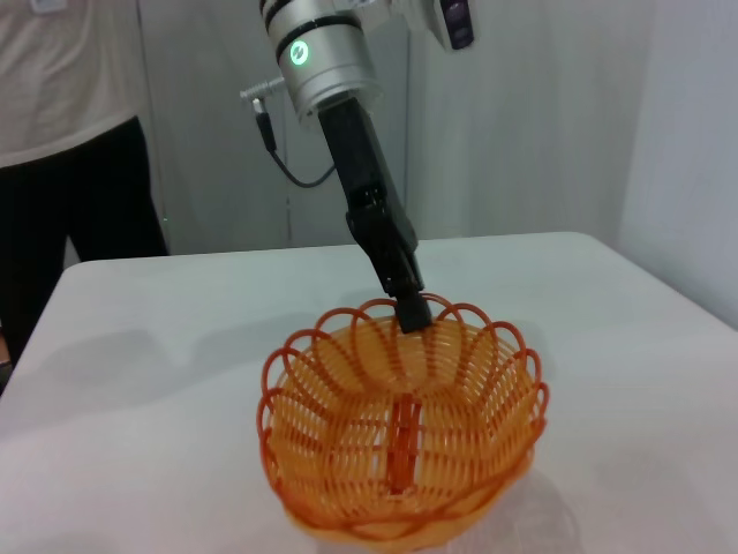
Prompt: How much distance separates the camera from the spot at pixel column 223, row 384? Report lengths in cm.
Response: ~52.6 cm

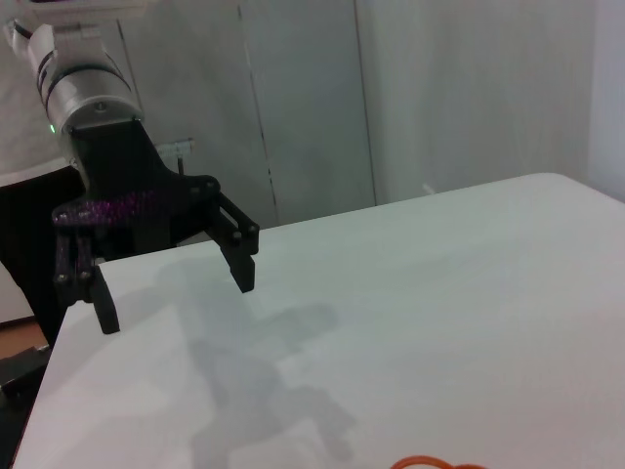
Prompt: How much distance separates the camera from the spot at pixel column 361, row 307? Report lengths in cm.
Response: ~53.0 cm

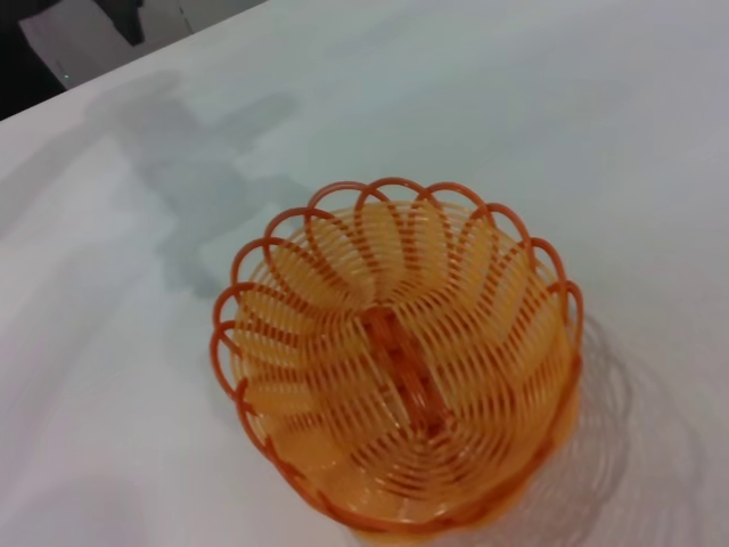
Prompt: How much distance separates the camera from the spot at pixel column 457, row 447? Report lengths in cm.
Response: ~26.7 cm

